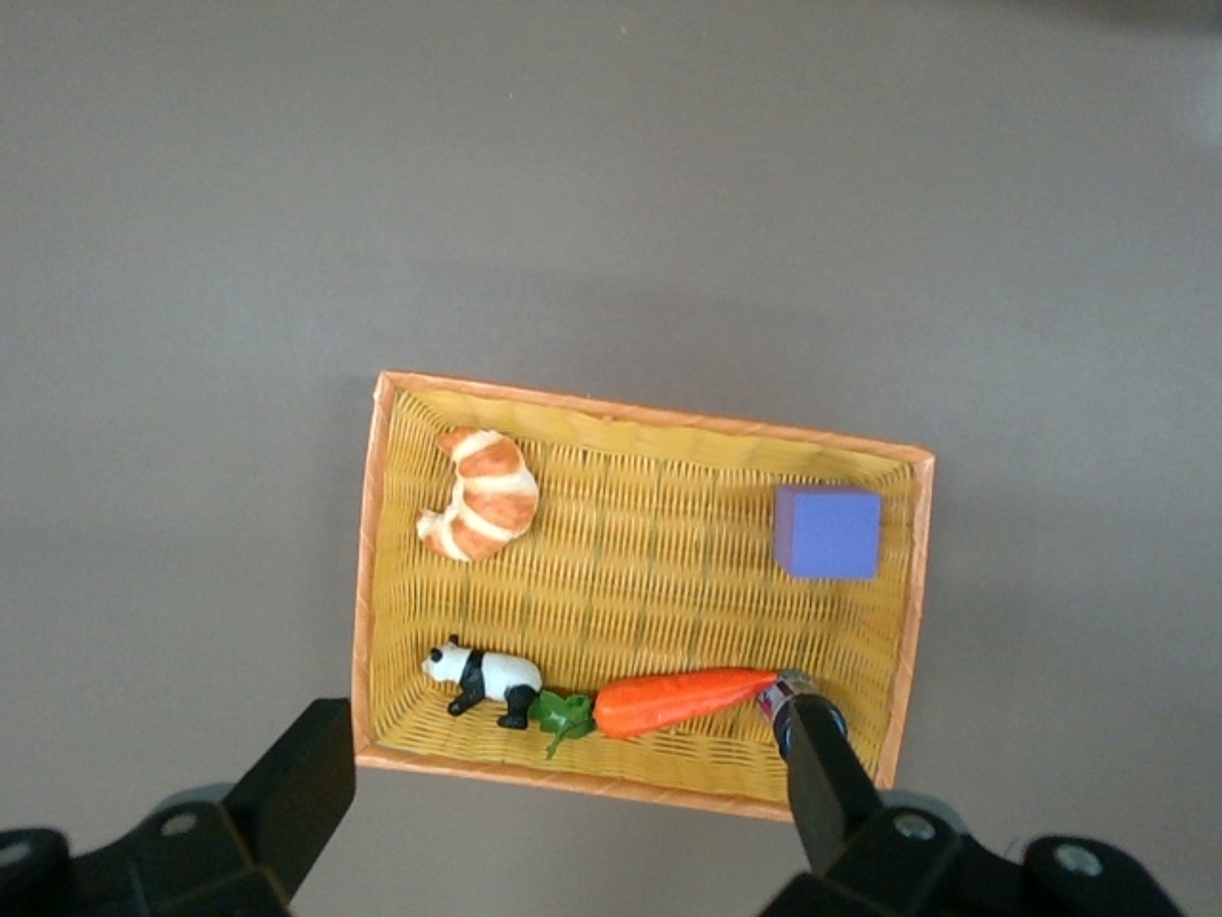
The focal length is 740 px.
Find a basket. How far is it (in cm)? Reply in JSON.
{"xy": [642, 572], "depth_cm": 58.1}
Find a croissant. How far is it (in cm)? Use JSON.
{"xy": [493, 501], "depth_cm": 52.4}
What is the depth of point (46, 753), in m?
0.590
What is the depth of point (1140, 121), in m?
0.565
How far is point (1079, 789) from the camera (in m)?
0.605
